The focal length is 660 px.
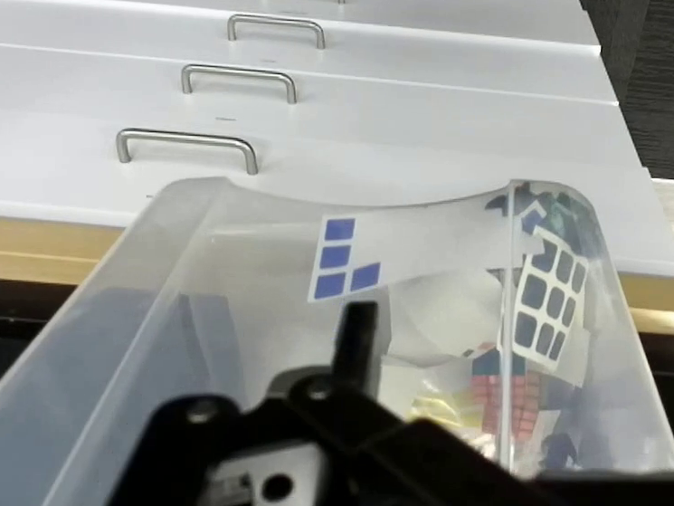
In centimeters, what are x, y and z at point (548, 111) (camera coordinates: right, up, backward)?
(21.9, 14.7, -66.5)

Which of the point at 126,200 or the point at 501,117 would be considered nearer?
the point at 126,200

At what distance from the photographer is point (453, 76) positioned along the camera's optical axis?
0.733 m

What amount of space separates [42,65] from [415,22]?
433 millimetres

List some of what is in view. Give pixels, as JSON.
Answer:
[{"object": "box", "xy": [251, 249]}]

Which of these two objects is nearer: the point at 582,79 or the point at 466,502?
the point at 466,502

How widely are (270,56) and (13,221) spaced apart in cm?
36.0

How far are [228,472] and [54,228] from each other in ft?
1.444

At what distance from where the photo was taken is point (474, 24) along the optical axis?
0.859m

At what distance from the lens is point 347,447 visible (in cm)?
9.9

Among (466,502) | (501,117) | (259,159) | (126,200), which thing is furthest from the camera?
(501,117)

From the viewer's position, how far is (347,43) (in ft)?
2.645

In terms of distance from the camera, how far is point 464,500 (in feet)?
0.266

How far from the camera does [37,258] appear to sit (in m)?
0.481

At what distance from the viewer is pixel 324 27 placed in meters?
0.852

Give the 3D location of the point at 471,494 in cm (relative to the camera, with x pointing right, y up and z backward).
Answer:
(1.7, -3.1, -8.2)

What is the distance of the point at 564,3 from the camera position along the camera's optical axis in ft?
3.118

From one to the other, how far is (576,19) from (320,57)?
387 mm
